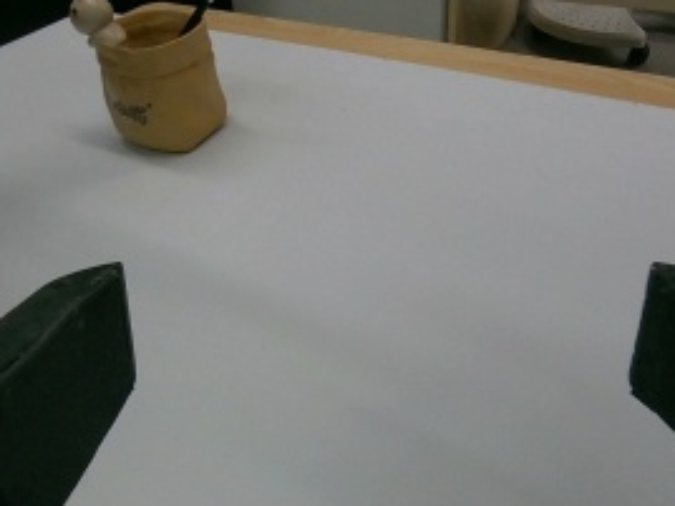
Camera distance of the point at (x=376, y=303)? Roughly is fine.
Approximately 27 centimetres.
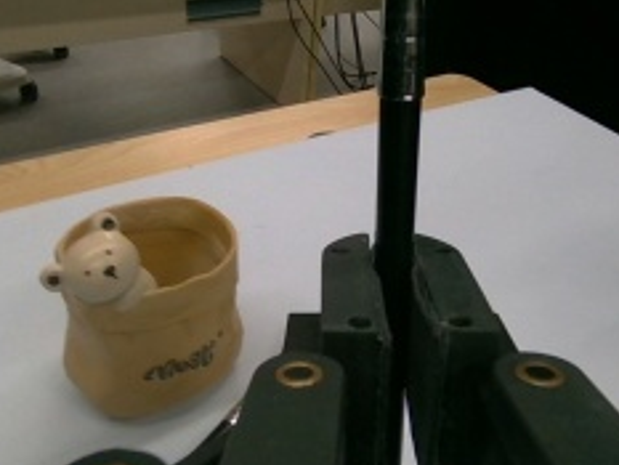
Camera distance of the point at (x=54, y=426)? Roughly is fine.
Approximately 27 centimetres.
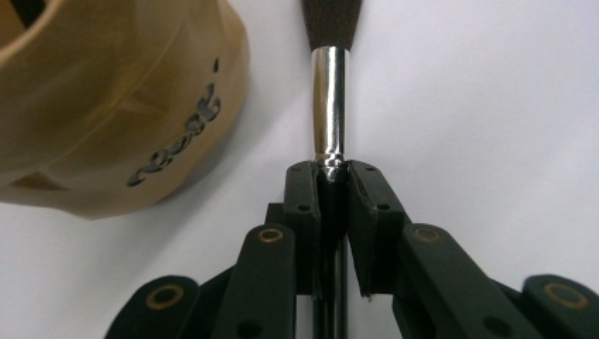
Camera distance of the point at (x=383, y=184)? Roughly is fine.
Approximately 8 centimetres.
